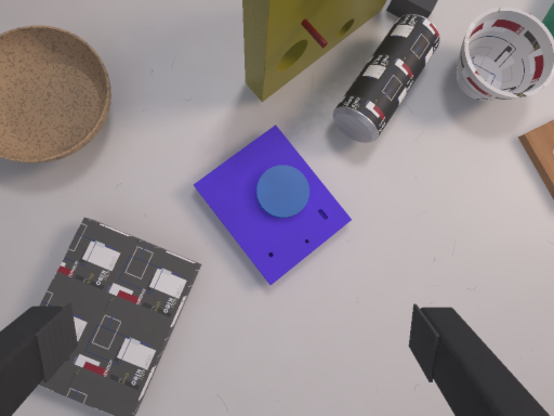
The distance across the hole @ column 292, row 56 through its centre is 3.9 centimetres.
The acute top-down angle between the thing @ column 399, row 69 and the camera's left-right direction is 56 degrees.
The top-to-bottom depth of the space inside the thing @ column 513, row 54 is 4.9 centimetres.
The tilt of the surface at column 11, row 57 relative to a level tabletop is 51 degrees.
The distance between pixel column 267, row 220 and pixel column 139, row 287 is 13.7 centimetres.
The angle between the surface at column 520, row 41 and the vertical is 22 degrees.
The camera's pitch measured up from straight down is 9 degrees.
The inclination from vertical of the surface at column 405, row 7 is 0 degrees.
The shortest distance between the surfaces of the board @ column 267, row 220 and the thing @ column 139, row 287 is 4.1 centimetres.
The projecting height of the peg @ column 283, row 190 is 0.7 centimetres.
